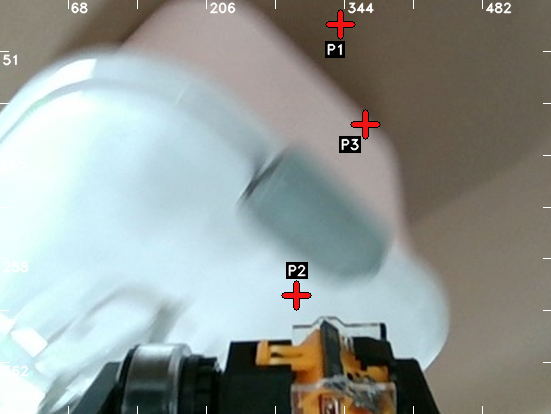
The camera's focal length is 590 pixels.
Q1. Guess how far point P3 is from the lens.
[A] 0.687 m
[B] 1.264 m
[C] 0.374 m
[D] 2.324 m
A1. [C] 0.374 m

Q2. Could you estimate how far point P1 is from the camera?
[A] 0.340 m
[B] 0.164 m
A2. [A] 0.340 m

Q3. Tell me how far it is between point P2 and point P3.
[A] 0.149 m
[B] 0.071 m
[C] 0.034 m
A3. [A] 0.149 m

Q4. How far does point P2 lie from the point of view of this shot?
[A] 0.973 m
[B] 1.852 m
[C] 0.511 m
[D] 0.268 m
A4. [D] 0.268 m

